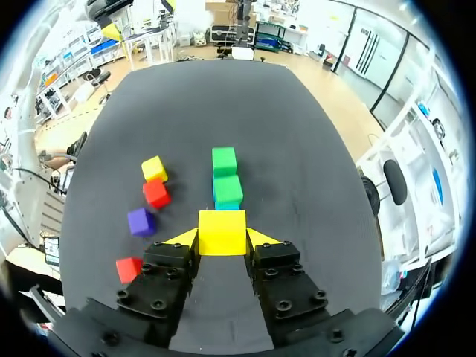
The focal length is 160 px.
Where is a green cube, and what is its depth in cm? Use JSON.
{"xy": [224, 159], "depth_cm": 20.1}
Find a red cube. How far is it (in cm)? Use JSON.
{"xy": [158, 197], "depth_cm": 19.9}
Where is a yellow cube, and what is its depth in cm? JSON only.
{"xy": [222, 228], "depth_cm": 9.7}
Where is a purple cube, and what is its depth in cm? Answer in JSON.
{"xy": [141, 219], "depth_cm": 18.1}
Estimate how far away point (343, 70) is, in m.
2.485
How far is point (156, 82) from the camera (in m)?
0.397
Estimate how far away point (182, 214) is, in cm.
22.0
